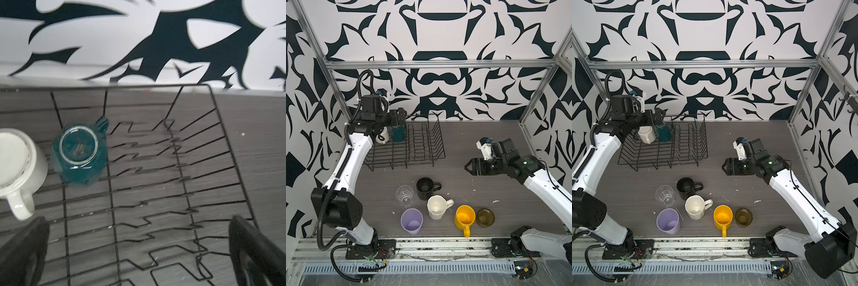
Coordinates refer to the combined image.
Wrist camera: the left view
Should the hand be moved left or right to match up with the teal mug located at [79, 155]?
Left.
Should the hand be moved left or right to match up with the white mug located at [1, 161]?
Left.
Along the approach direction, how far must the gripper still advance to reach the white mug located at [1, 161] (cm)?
12.5 cm.
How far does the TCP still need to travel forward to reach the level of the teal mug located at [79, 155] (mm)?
124 mm.
